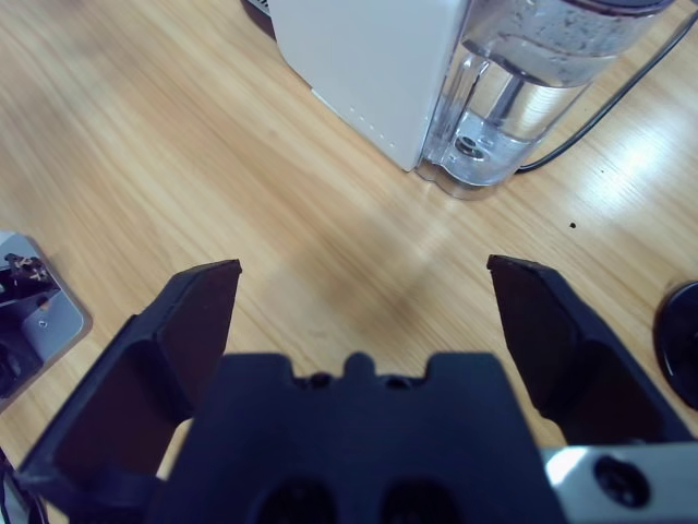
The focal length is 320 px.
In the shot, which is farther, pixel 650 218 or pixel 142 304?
pixel 650 218

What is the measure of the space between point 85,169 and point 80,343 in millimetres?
151

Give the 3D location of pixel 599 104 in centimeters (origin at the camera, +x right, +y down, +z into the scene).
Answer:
(23.0, -16.5, 30.5)

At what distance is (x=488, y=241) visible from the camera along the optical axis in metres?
0.270

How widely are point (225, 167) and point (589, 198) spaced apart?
12.53 inches

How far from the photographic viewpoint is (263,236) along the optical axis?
267 millimetres

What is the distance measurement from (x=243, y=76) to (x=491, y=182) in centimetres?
24.8

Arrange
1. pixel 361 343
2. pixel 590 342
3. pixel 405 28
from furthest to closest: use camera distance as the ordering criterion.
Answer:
pixel 361 343 > pixel 405 28 > pixel 590 342

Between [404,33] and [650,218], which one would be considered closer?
[404,33]

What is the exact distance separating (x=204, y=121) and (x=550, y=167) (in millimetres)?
313

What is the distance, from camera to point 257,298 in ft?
0.836

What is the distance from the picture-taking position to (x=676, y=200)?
11.09 inches

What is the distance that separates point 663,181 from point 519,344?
313mm

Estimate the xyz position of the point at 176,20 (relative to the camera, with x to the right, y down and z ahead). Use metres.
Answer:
(-0.185, -0.261, 0.322)

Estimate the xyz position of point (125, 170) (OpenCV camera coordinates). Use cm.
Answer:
(-20.2, -9.3, 28.0)

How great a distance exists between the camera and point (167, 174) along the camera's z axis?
27.9 centimetres

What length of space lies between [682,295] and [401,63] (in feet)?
0.919

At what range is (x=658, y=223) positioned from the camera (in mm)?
276

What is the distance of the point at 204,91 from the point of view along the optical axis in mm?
301

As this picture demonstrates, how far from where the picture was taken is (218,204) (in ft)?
0.896

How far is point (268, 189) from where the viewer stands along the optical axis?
0.911 feet

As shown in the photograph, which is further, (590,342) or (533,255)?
(533,255)

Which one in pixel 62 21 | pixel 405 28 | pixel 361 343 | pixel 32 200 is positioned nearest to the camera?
pixel 405 28
